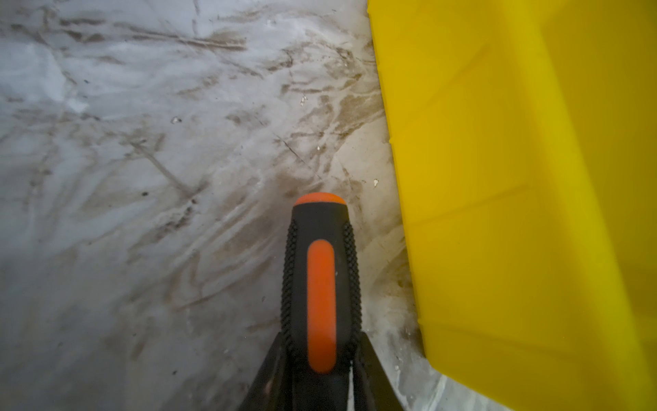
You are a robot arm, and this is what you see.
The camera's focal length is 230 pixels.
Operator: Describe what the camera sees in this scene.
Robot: A black and orange tool handle points up from the bottom of the view, with dark gripper fingers beside it. Beneath it is a pale, wrinkled surface with brown smudges, and a bright yellow plastic object fills the right side.
Operator: Straight-line distance, the screwdriver at [322, 285] to pixel [293, 107]? (in mm) Roughly is fine. Say it as you would aloud.
Robot: Ninety-three millimetres.
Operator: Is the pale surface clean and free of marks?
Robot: No, it has brown smudges and streaks on it.
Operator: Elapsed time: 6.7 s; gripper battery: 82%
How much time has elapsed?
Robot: 6.7 s
Operator: Okay, the screwdriver at [322, 285] versus pixel [383, 58]: which one's closer to the camera?
Robot: The screwdriver at [322, 285].
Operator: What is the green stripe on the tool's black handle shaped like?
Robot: The stripe on the handle is orange, not green, and it is a long shape with rounded ends.
